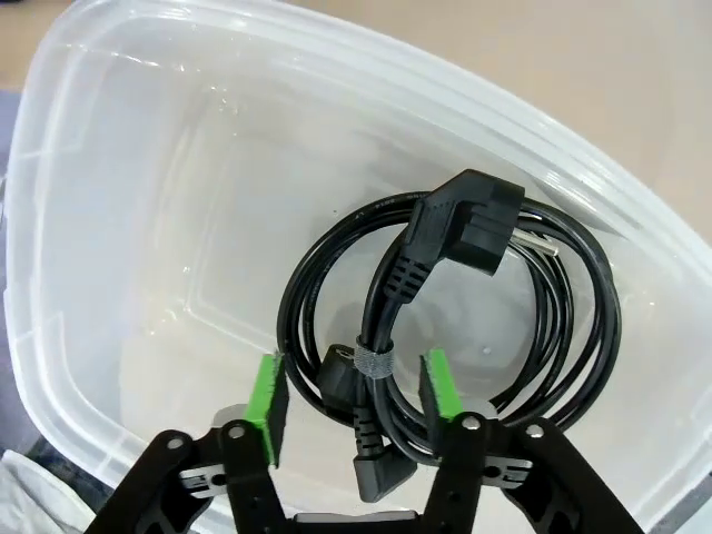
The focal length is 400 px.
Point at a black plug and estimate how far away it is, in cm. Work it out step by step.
Position in the image: (463, 223)
Edge pixels: (408, 225), (500, 259)
Size in the image = √((500 − 408)² + (259 − 225)²) = 98 px
True size ≈ 3.9 cm
Depth = focal length × true size ÷ size in the image = 400 × 3.9 ÷ 98 = 15.9 cm
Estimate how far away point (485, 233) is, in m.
0.148
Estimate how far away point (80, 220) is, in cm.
14.5
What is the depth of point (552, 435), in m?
0.094
